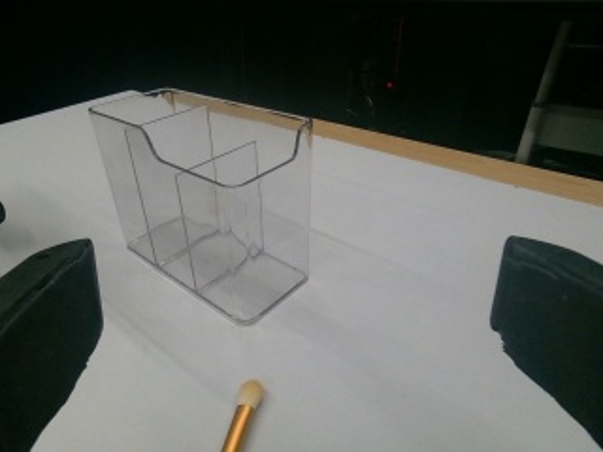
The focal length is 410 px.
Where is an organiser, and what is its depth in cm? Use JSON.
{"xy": [204, 202], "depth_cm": 19.6}
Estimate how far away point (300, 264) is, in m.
0.246
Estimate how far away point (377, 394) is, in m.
0.188
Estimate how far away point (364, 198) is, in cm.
34.4
